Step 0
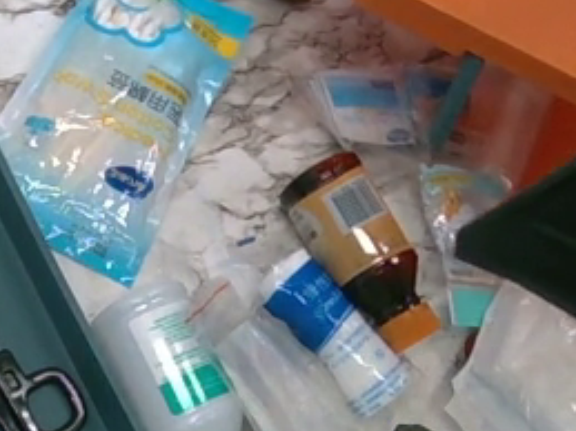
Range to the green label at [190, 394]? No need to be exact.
It's roughly 35 centimetres from the lens.
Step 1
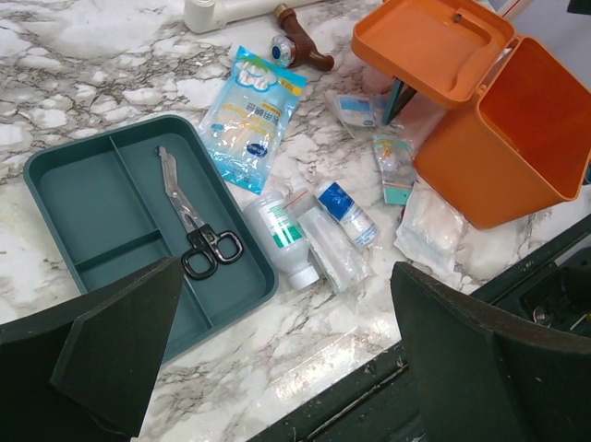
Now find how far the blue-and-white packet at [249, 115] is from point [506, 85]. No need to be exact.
Just about 41 centimetres.
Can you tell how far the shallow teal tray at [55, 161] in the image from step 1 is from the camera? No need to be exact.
About 33 centimetres.
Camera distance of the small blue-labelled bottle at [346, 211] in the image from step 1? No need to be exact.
The camera is 41 centimetres from the small blue-labelled bottle at [346, 211] in the image from step 1.
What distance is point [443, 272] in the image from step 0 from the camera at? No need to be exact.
That's 49 centimetres.
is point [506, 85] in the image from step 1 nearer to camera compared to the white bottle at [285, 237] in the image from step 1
No.
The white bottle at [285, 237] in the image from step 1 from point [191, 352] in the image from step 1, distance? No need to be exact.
Around 14 centimetres.
